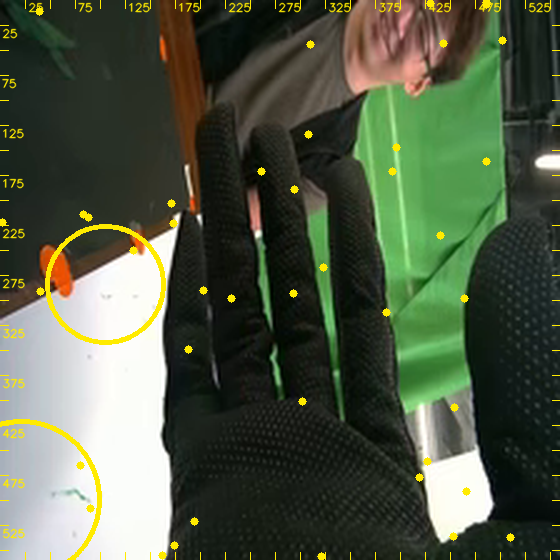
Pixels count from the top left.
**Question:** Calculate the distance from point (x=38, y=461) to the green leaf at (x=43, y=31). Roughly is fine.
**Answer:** 16 cm

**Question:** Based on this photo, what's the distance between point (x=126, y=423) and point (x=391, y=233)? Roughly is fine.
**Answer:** 149 cm

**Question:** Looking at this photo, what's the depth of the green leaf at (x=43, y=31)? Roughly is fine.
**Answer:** 19 cm

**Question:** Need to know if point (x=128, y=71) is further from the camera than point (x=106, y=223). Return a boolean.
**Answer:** true

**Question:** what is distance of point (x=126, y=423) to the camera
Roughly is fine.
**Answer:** 22 cm

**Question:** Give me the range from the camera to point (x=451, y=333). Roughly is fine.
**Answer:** 155 cm

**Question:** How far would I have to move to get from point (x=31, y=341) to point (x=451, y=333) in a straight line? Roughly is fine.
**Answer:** 177 cm

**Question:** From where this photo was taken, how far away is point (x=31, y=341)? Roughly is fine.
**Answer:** 16 cm

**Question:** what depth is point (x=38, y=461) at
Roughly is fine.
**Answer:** 15 cm

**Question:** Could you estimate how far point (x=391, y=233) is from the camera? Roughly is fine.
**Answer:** 151 cm

